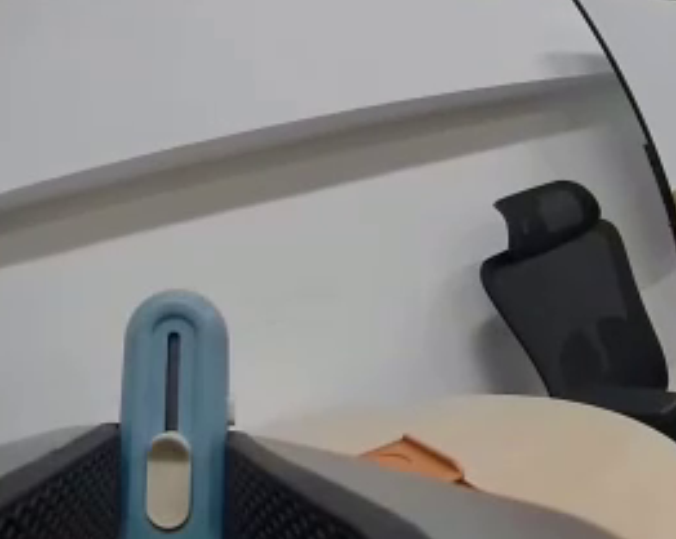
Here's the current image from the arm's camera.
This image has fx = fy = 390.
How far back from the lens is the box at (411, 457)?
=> about 54.2 centimeters
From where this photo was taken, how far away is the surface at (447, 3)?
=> about 122.1 centimeters
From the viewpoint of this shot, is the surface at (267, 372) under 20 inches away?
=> nope
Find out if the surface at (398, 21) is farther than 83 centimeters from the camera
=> yep
